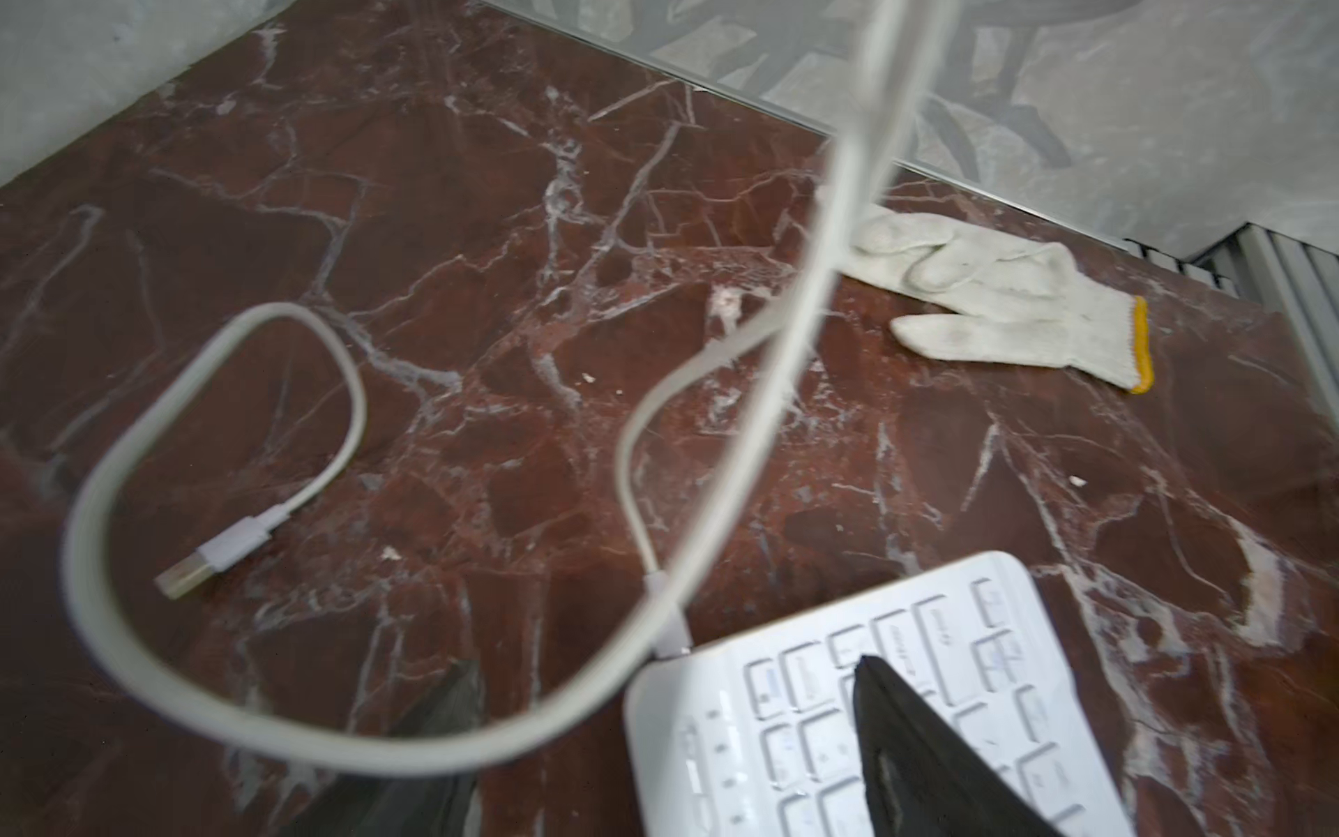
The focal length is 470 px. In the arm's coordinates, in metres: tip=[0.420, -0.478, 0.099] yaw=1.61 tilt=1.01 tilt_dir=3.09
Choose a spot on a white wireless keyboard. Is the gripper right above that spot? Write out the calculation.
White wireless keyboard: pixel (736, 716)
Going straight down, the gripper lands at: (645, 689)
Offset right in the image ≈ 0.027 m
Offset up in the image ≈ -0.006 m
Image right, in the arm's axes = (cos(yaw), sin(yaw)) = (cos(1.61), sin(1.61)) = (-0.039, 0.999)
Image up, in the arm's axes = (-sin(yaw), cos(yaw)) = (-0.999, -0.039)
Move = offset right × image right + offset up × image up = 0.027 × (-0.039, 0.999) + (-0.006) × (-0.999, -0.039) = (0.005, 0.027) m
Goal = tip + move = (0.420, -0.478) + (0.005, 0.027) = (0.425, -0.451) m
Distance to move = √(0.005² + 0.027²) = 0.027 m
Lined up (within 0.02 m)? 0.027 ≥ 0.02, so no
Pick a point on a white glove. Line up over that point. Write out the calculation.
White glove: pixel (1043, 318)
Going straight down, the gripper lands at: (645, 689)
Offset right in the image ≈ 0.236 m
Offset up in the image ≈ 0.180 m
Image right, in the arm's axes = (cos(yaw), sin(yaw)) = (cos(1.61), sin(1.61)) = (-0.039, 0.999)
Image up, in the arm's axes = (-sin(yaw), cos(yaw)) = (-0.999, -0.039)
Move = offset right × image right + offset up × image up = 0.236 × (-0.039, 0.999) + 0.180 × (-0.999, -0.039) = (-0.189, 0.229) m
Goal = tip + move = (0.420, -0.478) + (-0.189, 0.229) = (0.231, -0.249) m
Distance to move = √((-0.189)² + 0.229²) = 0.297 m
Lined up to begin with (within 0.02 m)? 0.297 ≥ 0.02, so no
